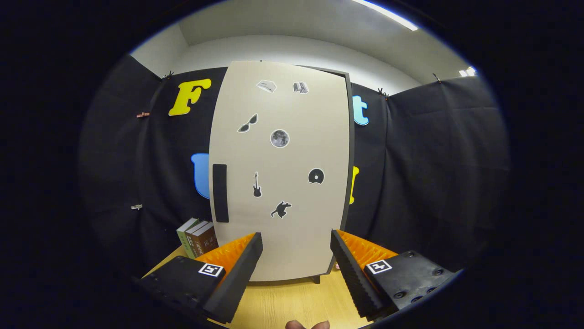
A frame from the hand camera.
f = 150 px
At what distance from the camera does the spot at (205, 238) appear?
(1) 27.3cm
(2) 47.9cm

2

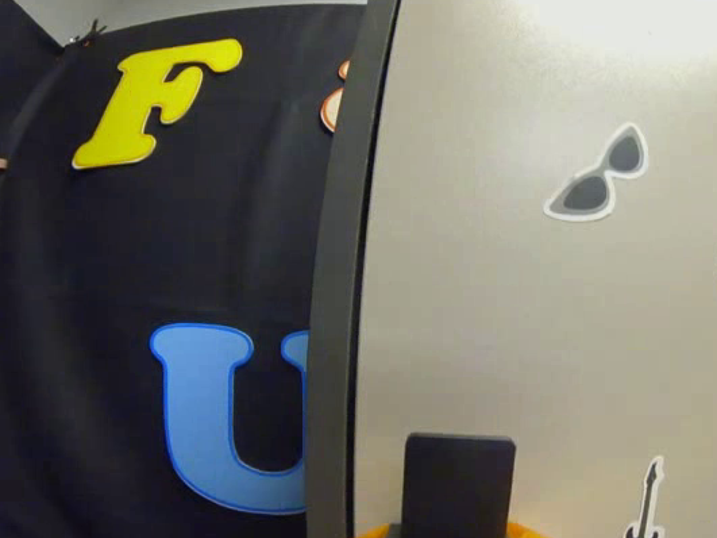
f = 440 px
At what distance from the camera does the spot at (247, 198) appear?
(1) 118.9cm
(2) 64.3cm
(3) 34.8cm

2

